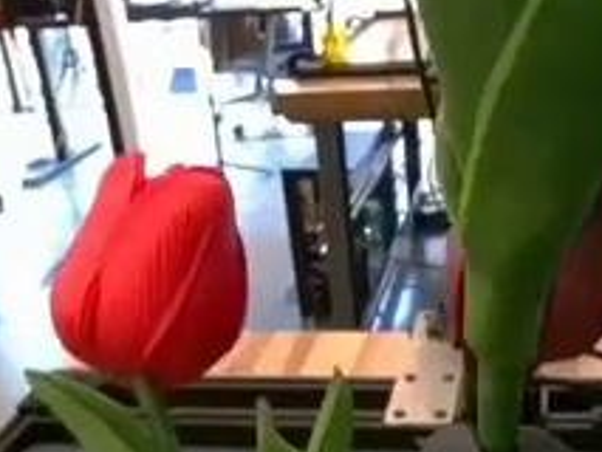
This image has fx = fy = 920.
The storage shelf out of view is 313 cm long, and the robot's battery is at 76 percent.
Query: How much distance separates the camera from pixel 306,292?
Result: ~2.71 metres
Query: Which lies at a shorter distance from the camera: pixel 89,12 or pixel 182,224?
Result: Pixel 182,224
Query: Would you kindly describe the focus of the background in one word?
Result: Blurry
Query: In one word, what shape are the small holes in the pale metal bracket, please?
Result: Round
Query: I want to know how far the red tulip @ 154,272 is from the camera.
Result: ~0.18 metres
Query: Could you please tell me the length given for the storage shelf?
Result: The storage shelf is given as 313 cm long.
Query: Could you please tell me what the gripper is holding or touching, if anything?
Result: Nothing that can be seen
